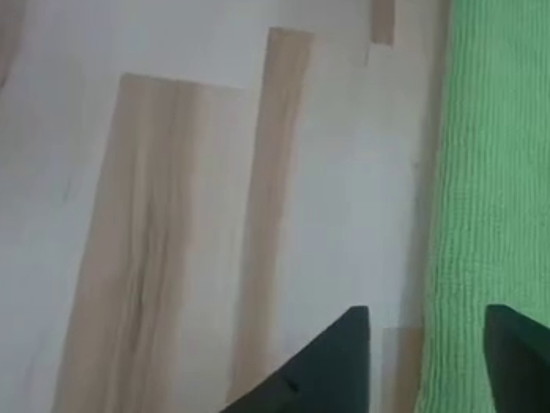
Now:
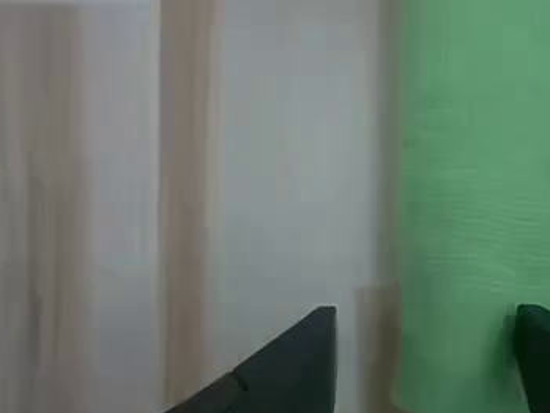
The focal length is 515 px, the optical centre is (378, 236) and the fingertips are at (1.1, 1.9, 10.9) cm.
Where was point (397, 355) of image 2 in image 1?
[416, 390]
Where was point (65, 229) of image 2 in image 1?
[169, 253]
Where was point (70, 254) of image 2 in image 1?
[170, 273]
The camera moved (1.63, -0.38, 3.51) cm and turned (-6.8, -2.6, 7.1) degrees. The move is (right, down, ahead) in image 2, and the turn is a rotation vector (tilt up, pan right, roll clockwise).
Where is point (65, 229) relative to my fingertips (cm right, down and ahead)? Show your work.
Same point in image 1: (169, 253)
Lens distortion: small
Without the rotation = (169, 253) rotated by (6.8, 2.6, -7.1) degrees = (196, 216)
Parallax in x = 196 - 65 = 131 px
Pixels from centre = 196 - 378 = -182 px
Depth = (focal length * move right - pixels from centre * move ahead) / parallax = (515 * 1.63 - (-182) * 3.51) / 131 = (839.45 - (-638.82)) / 131 = 1478.27 / 131 = 11.3 cm
Right of the camera = (x - centre x) * depth / focal length = (65 - 378) * 11.3 / 515 = -6.9 cm
Down from the camera = (y - centre y) * depth / focal length = (229 - 236) * 11.3 / 515 = -0.2 cm
From the fingertips = (right, down, depth) - fingertips = (-6.9, -0.2, 11.3) - (1.1, 1.9, 10.9) = (-8.0, -2.1, 0.4) cm
Between the fingers? no
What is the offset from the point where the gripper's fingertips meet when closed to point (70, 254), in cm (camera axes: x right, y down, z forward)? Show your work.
Same point in image 1: (170, 273)
Lens distortion: small
Without the rotation = (170, 273) rotated by (6.8, 2.6, -7.1) degrees = (200, 235)
Parallax in x = 200 - 70 = 130 px
Pixels from centre = 200 - 378 = -178 px
Depth = (focal length * move right - pixels from centre * move ahead) / parallax = (515 * 1.63 - (-178) * 3.51) / 130 = (839.45 - (-624.78)) / 130 = 1464.23 / 130 = 11.3 cm
Right of the camera = (x - centre x) * depth / focal length = (70 - 378) * 11.3 / 515 = -6.8 cm
Down from the camera = (y - centre y) * depth / focal length = (254 - 236) * 11.3 / 515 = 0.4 cm
From the fingertips = (right, down, depth) - fingertips = (-6.8, 0.4, 11.3) - (1.1, 1.9, 10.9) = (-7.9, -1.5, 0.4) cm
Between the fingers? no
